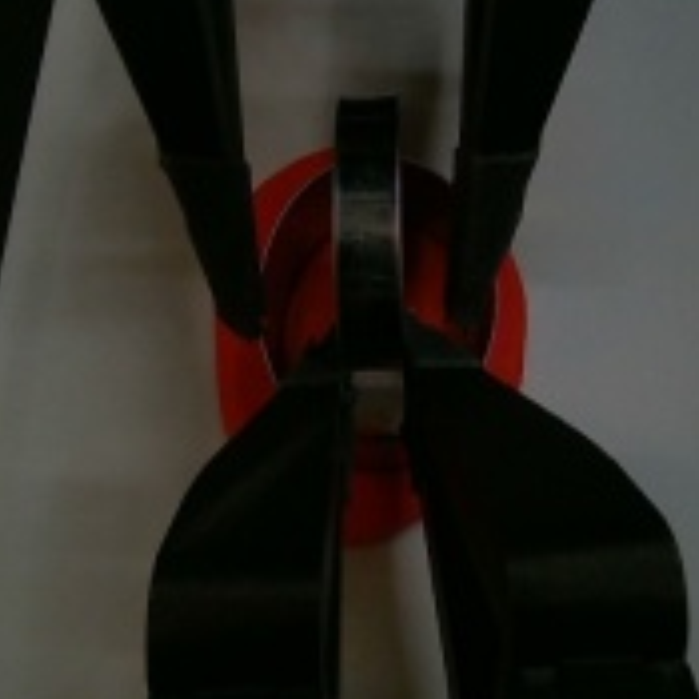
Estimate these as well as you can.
A string stretched from the spot at pixel (641, 17) to the spot at pixel (301, 569) would measure 0.167 m.
The depth of the spot at pixel (301, 569) is 0.074 m.
The z-distance from the camera to the spot at pixel (581, 241) is 0.169 m.
Of the spot at pixel (641, 17) and the spot at pixel (629, 593), the one sitting further away is the spot at pixel (641, 17).
Depth comparison of the spot at pixel (177, 601) and the spot at pixel (437, 421): the farther is the spot at pixel (437, 421).
Between the spot at pixel (581, 241) and the spot at pixel (437, 421), the distance is 0.086 m.
The spot at pixel (177, 601) lies at a distance from the spot at pixel (629, 593) of about 0.051 m.
The depth of the spot at pixel (209, 613) is 0.071 m.
